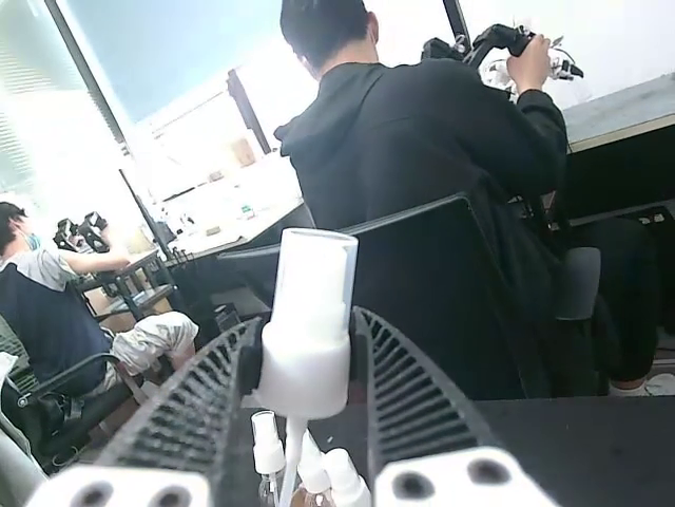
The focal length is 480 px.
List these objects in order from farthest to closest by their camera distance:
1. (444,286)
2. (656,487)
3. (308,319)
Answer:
(444,286) > (656,487) > (308,319)

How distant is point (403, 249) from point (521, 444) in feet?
0.885

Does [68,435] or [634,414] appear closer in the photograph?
[634,414]

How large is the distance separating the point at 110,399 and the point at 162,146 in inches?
54.46

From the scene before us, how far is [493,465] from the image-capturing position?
0.262ft

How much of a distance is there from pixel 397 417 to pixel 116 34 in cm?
270.3

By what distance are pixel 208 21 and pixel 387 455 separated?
2.312 metres

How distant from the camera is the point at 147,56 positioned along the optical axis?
7.603ft

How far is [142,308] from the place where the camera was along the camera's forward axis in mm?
1859

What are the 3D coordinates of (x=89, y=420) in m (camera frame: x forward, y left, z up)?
(1.593, 0.803, -0.569)

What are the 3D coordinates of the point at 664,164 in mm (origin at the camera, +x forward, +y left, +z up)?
(1238, -871, 223)

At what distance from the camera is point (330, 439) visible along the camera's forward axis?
517mm

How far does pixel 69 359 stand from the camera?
5.395 feet

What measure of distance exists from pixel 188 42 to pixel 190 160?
1.858ft

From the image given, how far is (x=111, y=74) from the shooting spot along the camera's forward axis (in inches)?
97.09

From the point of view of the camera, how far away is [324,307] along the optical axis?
0.404ft

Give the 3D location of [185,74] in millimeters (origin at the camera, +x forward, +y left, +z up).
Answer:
(2274, 689, 836)

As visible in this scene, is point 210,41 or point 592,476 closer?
point 592,476

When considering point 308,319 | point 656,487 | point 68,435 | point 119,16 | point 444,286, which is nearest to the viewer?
point 308,319

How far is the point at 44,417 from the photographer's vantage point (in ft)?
5.093

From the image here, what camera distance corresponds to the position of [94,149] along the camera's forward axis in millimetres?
2606

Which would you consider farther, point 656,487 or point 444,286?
point 444,286

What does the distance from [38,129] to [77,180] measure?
299mm
